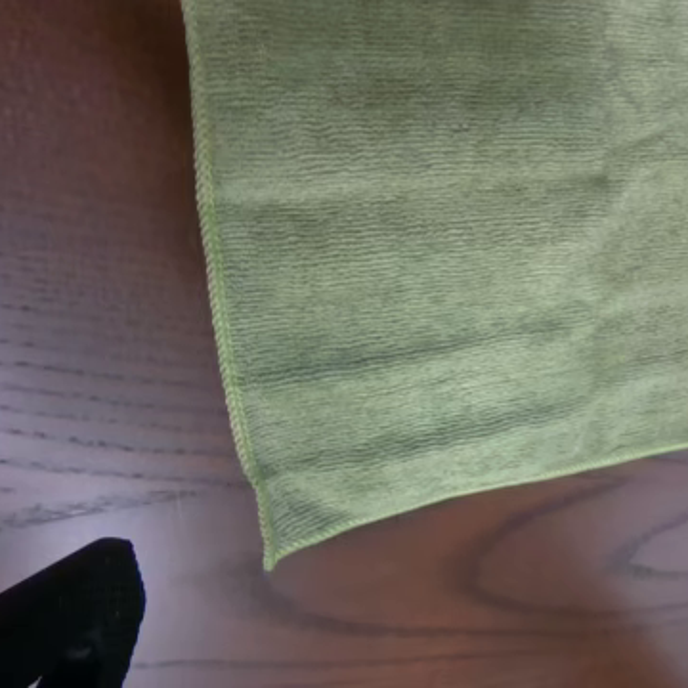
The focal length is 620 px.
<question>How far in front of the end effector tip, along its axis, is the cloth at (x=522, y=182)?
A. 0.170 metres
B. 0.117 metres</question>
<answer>A</answer>
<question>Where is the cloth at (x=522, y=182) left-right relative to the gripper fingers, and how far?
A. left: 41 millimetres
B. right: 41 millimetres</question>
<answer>B</answer>
